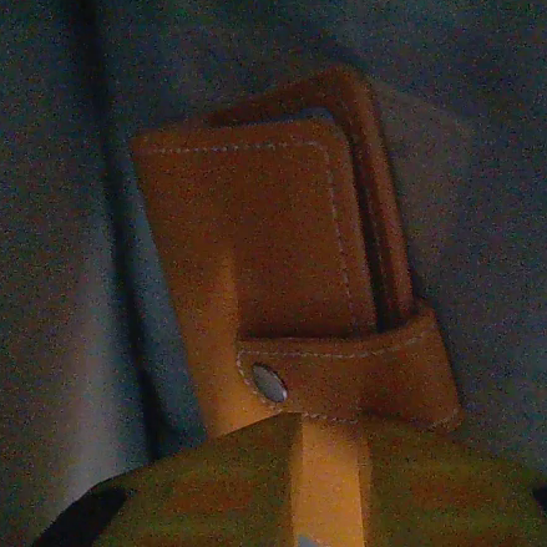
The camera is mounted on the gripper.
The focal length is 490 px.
[INFO] fingertip offset to the small orange-brown square notebook at (267, 236): Left: 0.4 inches, up: 1.5 inches, forward: 0.4 inches
